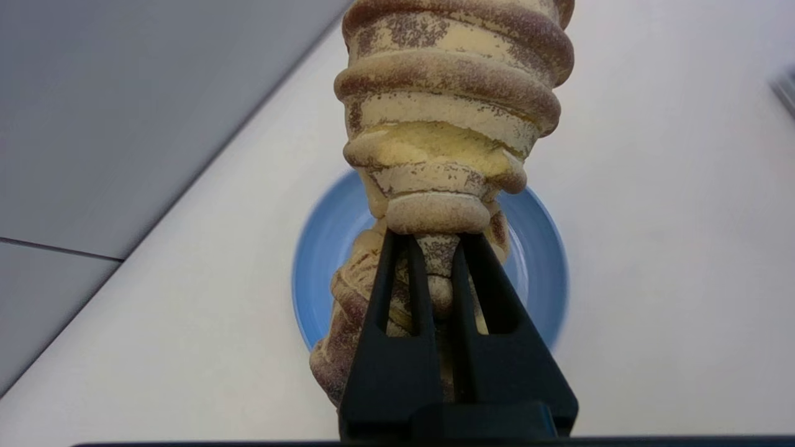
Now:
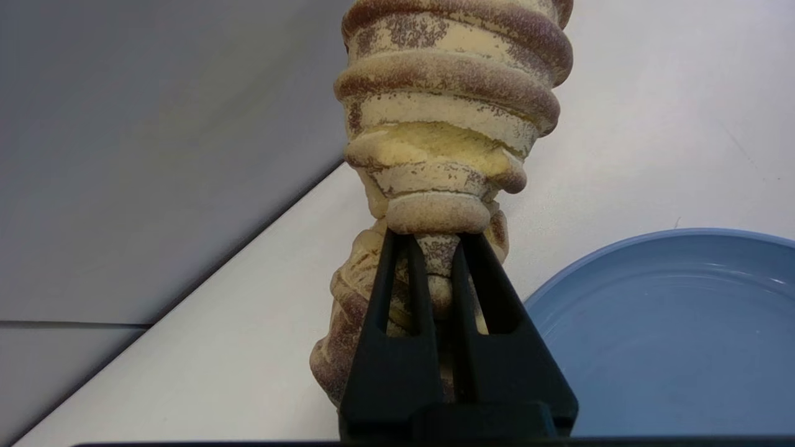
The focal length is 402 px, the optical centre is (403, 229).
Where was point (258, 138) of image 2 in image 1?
[162, 135]
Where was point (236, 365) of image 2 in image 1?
[179, 269]
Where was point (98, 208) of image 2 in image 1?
[84, 179]
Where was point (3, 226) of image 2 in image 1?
[44, 189]
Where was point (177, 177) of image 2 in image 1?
[121, 160]
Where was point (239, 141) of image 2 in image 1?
[152, 138]
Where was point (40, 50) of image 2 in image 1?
[54, 109]
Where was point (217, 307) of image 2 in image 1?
[162, 240]
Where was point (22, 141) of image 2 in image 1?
[49, 147]
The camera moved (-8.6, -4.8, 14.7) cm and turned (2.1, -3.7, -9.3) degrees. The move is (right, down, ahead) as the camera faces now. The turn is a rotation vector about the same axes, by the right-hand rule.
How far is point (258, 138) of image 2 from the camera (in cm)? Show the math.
Same point in image 1: (162, 135)
Lens distortion: small
With the camera's turn undone = (162, 135) rotated by (-2.1, 3.7, 9.3) degrees = (214, 119)
Shift in x = 214 − 258 = -44 px
Pixels from centre = 214 − 403 = -189 px
Depth = (focal length × move right − pixels from centre × move ahead) / shift = (402 × (-8.6) − (-189) × 14.7) / (-44) = (-3457.2 − (-2778.3)) / (-44) = -678.9 / (-44) = 15.4 cm
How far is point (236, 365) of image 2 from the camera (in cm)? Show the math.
Same point in image 1: (179, 269)
Lens distortion: small
With the camera's turn undone = (179, 269) rotated by (-2.1, 3.7, 9.3) degrees = (207, 249)
Shift in y = 249 − 365 = -116 px
Pixels from centre = 249 − 229 = 20 px
Depth = (focal length × move down − pixels from centre × move ahead) / shift = (402 × (-4.8) − 20 × 14.7) / (-116) = (-1929.6 − 294) / (-116) = -2223.6 / (-116) = 19.2 cm
